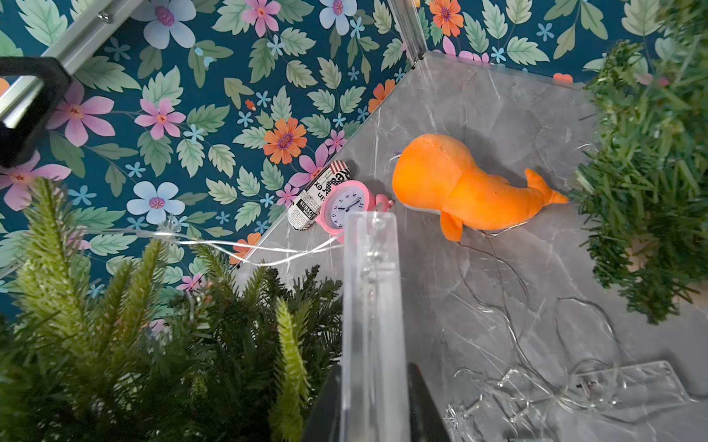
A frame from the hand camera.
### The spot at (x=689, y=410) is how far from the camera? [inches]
9.2 inches

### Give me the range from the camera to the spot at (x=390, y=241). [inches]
3.9 inches

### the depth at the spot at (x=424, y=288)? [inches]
15.8 inches

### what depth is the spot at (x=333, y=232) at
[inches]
19.3 inches

